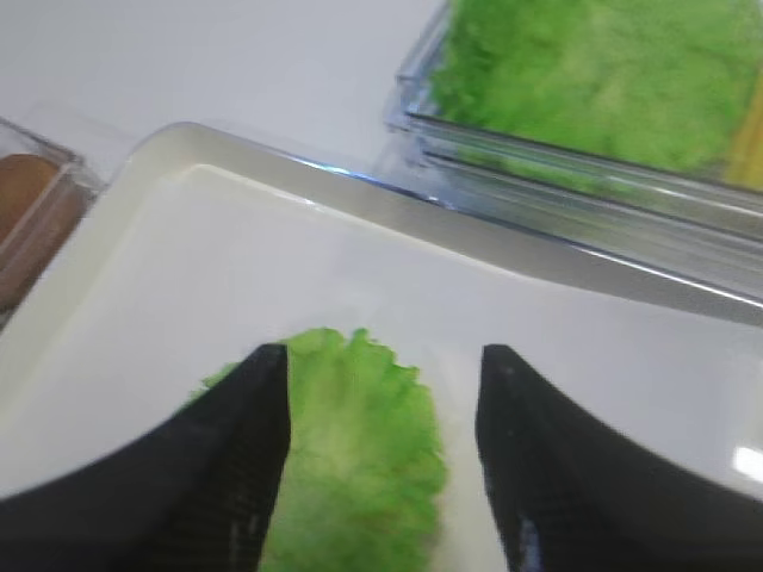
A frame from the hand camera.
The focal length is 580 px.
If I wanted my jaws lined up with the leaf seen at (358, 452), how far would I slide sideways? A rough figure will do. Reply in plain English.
Roughly 9 mm to the left for the leaf seen at (358, 452).
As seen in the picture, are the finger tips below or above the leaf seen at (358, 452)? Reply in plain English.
In the picture, the finger tips are above the leaf seen at (358, 452).
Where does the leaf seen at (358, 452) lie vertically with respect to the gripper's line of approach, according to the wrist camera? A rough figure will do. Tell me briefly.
Looks like 70 mm down.
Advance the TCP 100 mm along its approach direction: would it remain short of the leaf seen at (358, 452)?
No.
